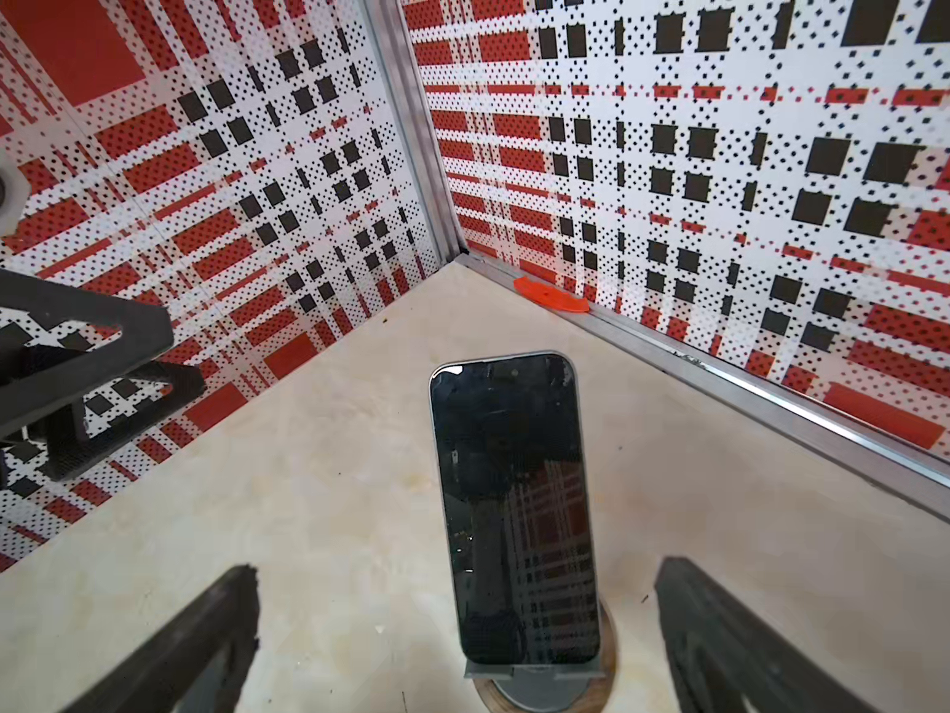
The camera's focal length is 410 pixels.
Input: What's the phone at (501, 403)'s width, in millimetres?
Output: 69 mm
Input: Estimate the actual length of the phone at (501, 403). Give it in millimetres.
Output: 146 mm
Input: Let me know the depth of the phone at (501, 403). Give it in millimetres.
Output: 199 mm
